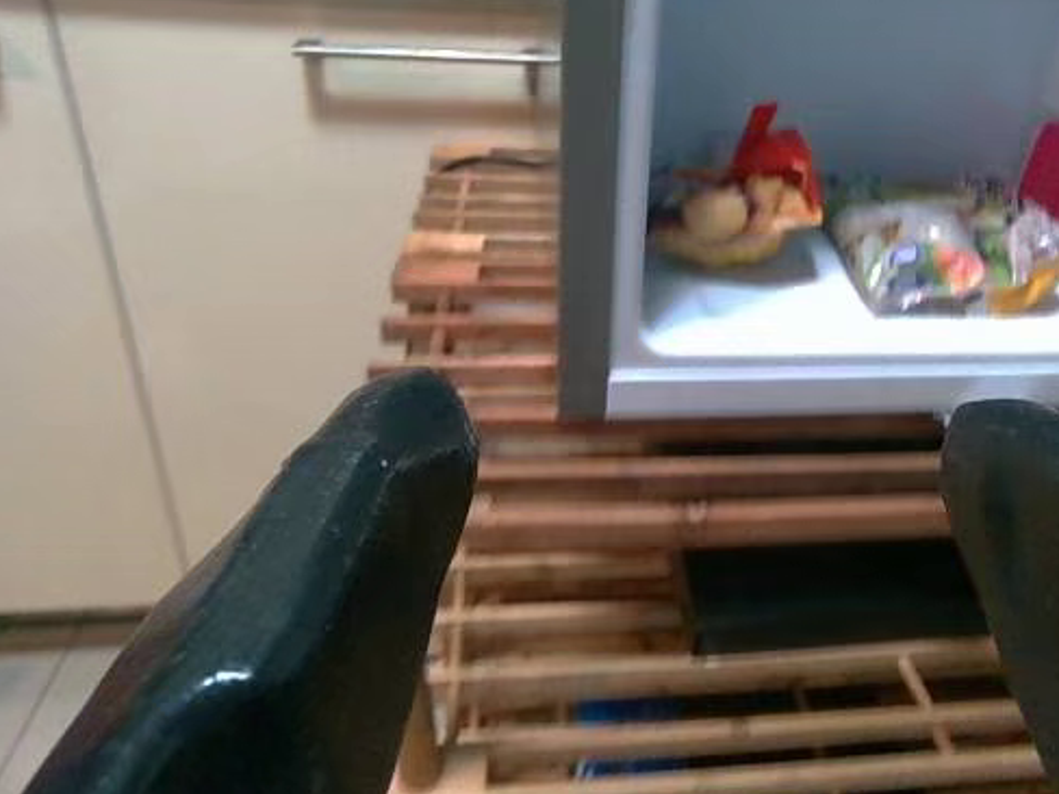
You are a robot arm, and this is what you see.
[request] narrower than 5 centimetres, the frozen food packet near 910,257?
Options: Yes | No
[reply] No
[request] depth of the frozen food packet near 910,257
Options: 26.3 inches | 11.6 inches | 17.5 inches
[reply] 17.5 inches
